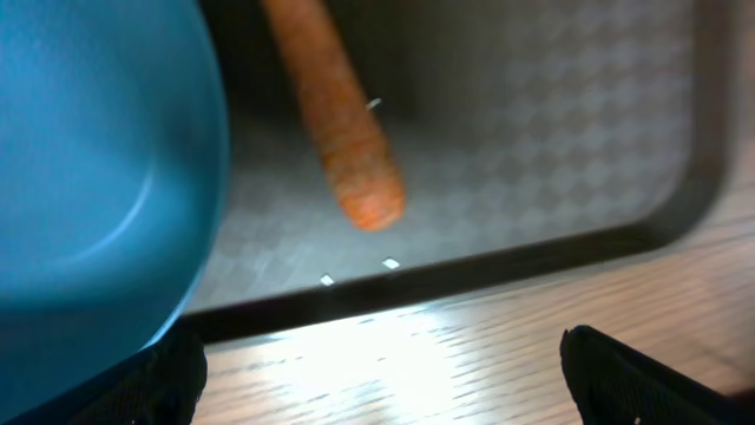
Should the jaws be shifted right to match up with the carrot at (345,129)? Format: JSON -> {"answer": false}
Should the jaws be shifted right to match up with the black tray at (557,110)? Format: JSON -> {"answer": true}
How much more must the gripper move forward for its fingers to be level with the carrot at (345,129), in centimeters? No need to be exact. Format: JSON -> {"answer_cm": 7}
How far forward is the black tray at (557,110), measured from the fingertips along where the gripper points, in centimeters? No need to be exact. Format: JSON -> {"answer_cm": 11}
